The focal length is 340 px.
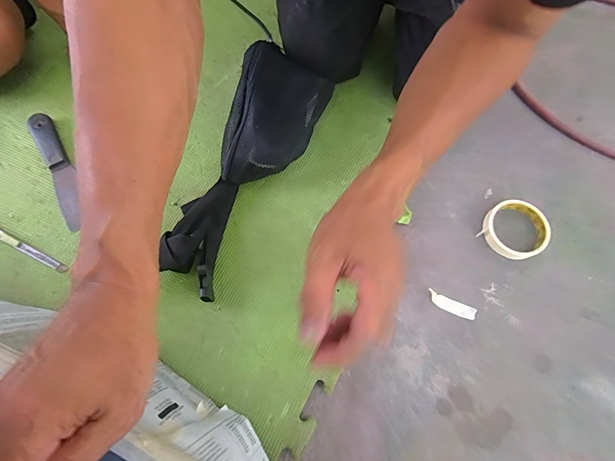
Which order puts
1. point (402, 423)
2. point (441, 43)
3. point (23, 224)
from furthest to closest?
point (23, 224) > point (402, 423) > point (441, 43)

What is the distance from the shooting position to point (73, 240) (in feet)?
1.539

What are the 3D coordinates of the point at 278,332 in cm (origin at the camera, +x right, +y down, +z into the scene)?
(-3.7, 12.8, 43.0)

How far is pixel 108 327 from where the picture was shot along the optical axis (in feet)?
0.706

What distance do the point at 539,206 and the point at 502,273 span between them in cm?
14.3

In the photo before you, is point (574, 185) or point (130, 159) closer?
point (130, 159)

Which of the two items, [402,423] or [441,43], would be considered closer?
[441,43]

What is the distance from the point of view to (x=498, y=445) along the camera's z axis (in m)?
0.415

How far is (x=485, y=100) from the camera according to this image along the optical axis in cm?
31.9

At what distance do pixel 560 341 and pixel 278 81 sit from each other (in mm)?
528

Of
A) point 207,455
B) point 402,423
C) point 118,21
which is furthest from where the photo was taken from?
point 402,423

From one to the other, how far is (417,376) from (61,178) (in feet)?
1.846

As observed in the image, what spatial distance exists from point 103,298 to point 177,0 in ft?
0.664

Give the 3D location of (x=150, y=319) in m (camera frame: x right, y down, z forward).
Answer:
(-0.111, 0.063, 0.241)

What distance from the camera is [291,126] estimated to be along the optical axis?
18.79 inches

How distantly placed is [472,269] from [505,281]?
4.6 cm

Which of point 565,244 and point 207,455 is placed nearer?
point 207,455

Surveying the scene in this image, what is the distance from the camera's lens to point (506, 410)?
43.2cm

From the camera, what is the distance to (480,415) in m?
0.428

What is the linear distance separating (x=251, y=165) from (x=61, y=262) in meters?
0.283

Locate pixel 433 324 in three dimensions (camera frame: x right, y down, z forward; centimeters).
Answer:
(17.1, 12.8, 46.3)

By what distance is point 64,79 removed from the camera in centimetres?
55.0

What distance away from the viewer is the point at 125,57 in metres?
0.215
